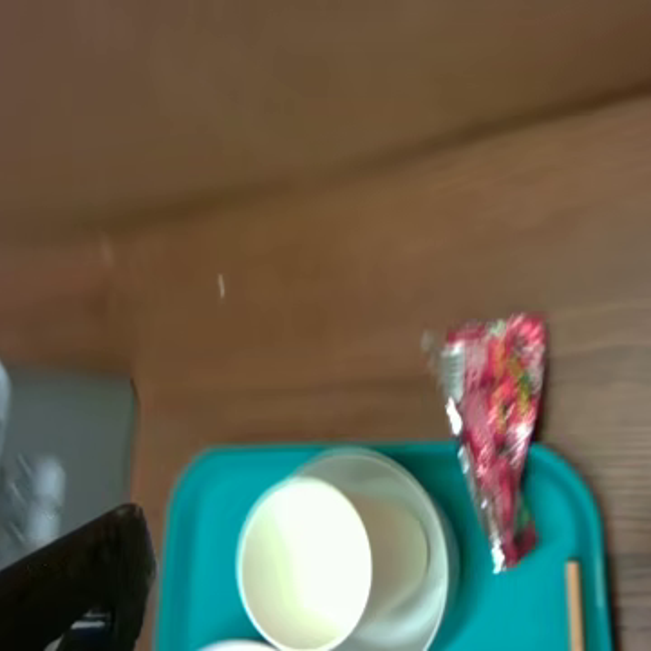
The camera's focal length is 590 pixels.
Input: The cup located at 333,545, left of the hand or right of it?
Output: left
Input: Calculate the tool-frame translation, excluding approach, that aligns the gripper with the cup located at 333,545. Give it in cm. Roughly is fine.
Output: left by 4 cm and down by 13 cm
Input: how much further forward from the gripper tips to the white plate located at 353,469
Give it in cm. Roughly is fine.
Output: 18 cm
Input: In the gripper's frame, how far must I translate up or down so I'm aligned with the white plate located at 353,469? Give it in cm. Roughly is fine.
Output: down by 13 cm
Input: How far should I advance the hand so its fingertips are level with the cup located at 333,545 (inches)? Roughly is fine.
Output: 5 in
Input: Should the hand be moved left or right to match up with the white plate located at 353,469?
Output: left
